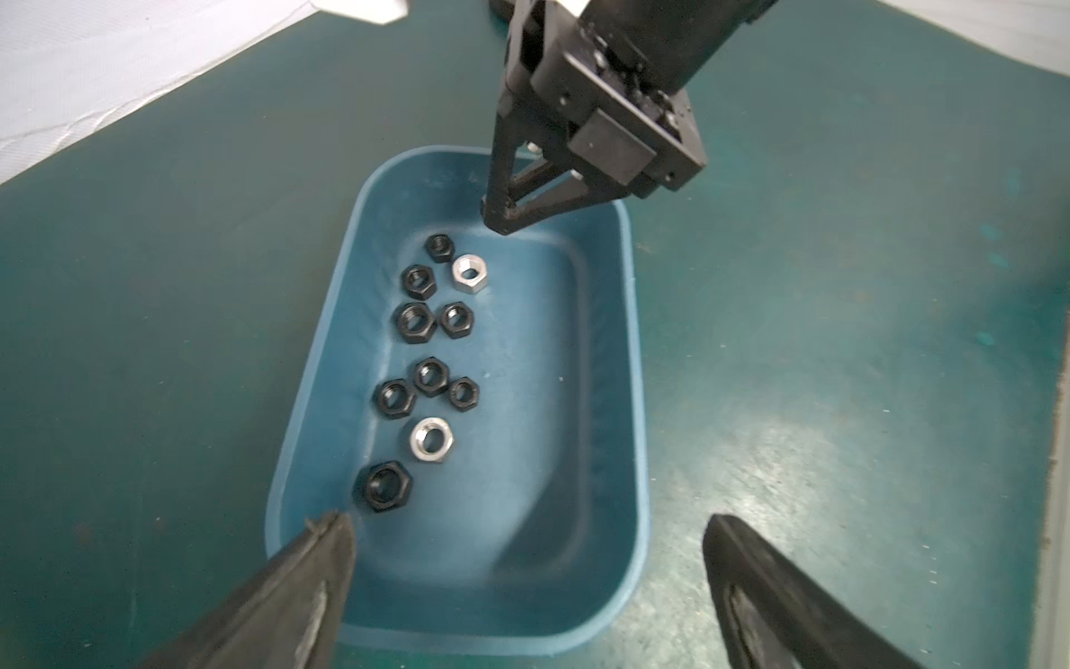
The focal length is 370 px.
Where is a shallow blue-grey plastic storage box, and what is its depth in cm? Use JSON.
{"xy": [503, 565], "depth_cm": 20.4}
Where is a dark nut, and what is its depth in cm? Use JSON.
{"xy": [414, 319], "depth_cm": 25.6}
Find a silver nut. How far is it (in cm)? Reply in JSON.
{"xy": [470, 268], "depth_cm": 27.6}
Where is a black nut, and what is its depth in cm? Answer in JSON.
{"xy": [455, 319], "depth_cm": 25.8}
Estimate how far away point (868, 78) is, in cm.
41.1
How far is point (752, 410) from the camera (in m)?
0.254
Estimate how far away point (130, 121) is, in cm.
30.5
